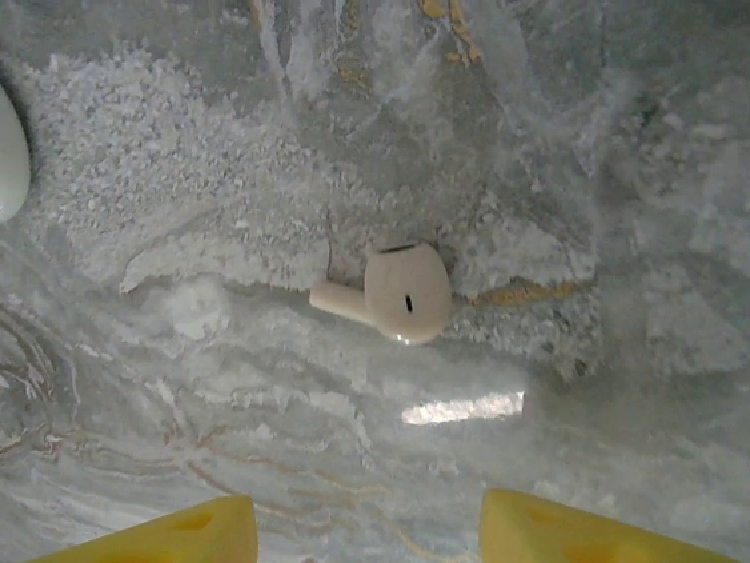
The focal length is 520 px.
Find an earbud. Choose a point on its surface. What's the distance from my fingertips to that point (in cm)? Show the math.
Where the fingertips would meet: pixel (368, 518), depth ~ 9.3 cm
Earbud: pixel (404, 300), depth ~ 9.0 cm
Forward = object depth - fingertip depth = 9.0 - 9.3 = -0.3 cm
Right of the fingertips ~ 0.6 cm
Down from the fingertips ~ -3.9 cm
Straight-line distance = sqrt(forward**2 + right**2 + down**2) = sqrt((-0.3)**2 + 0.6**2 + (-3.9)**2) = 4.0 cm
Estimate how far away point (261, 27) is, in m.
0.09
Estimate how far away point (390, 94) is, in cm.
8.7
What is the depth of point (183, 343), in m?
0.14
